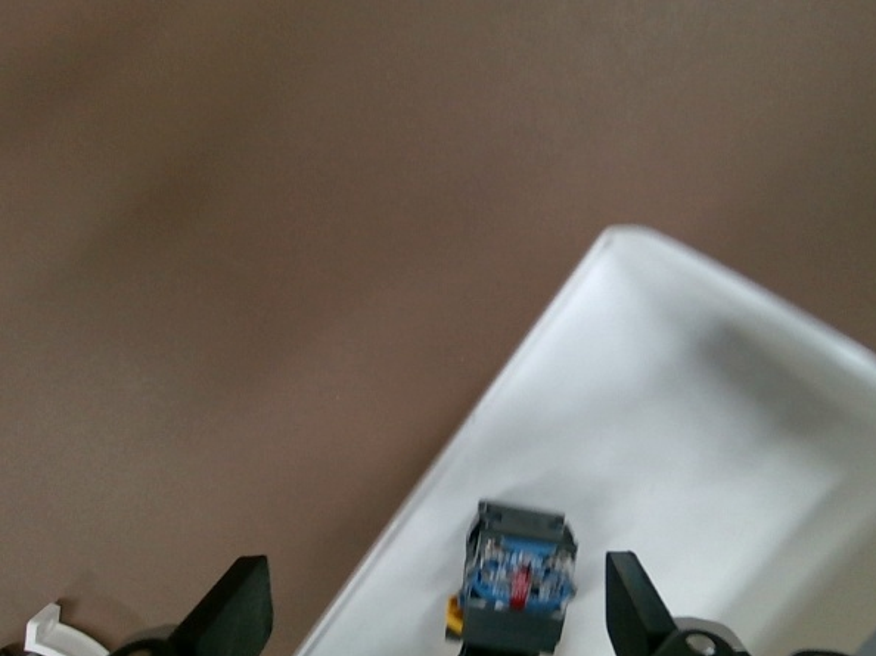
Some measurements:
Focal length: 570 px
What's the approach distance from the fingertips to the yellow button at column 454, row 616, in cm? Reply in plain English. In the pointing direction, the distance still to close between the jaws and the yellow button at column 454, row 616 is 4.8 cm.
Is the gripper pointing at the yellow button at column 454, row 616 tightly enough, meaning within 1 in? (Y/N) N
